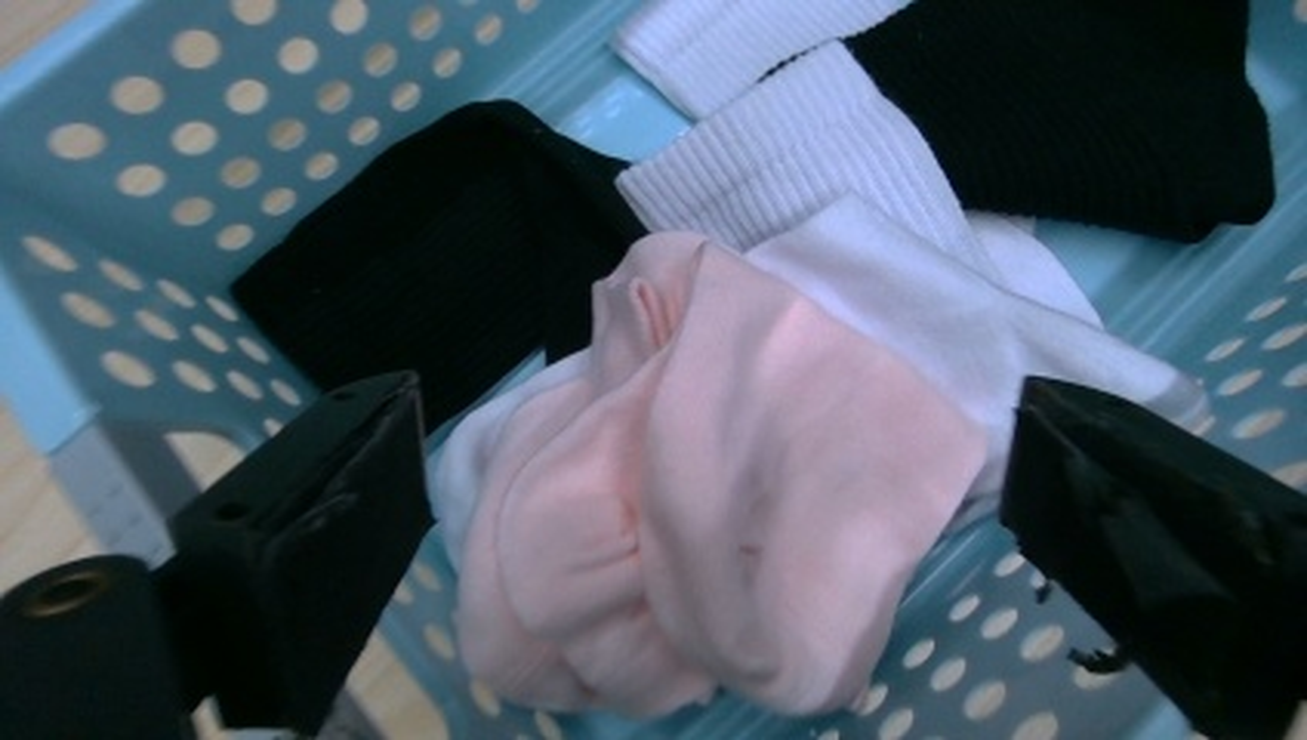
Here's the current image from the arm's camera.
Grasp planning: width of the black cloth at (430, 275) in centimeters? 9.8
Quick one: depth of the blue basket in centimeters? 14.8
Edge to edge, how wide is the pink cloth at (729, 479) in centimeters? 9.7
